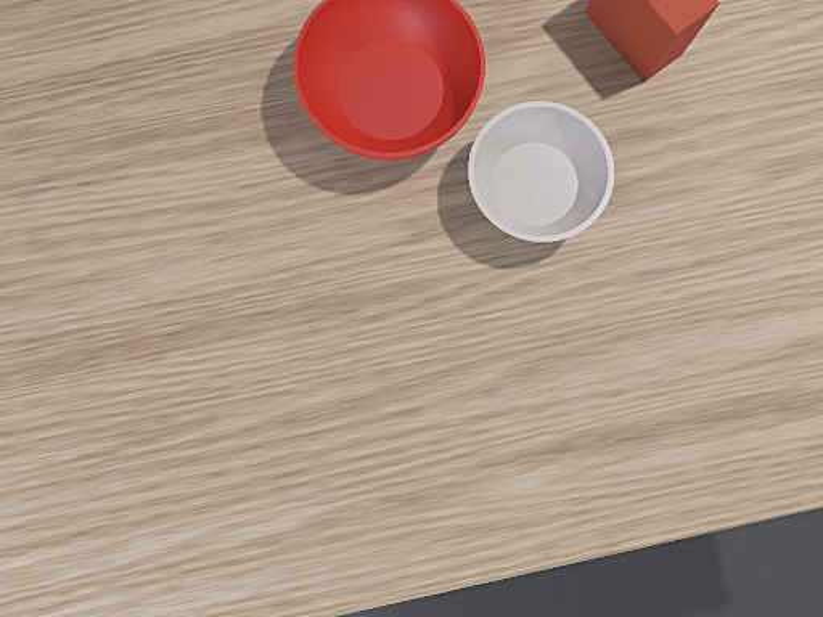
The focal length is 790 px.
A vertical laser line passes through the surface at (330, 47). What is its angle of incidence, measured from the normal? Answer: 50 deg
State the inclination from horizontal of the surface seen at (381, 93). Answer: 0 deg
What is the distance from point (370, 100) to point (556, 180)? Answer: 142 mm
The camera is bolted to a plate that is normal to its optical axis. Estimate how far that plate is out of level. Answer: 8 deg
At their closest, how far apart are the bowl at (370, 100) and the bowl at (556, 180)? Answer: 11 mm
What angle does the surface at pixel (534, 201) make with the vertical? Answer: 90 deg
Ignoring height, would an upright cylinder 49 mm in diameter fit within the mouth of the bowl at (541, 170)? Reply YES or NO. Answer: YES
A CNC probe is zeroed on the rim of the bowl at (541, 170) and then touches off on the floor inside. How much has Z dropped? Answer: 28 mm
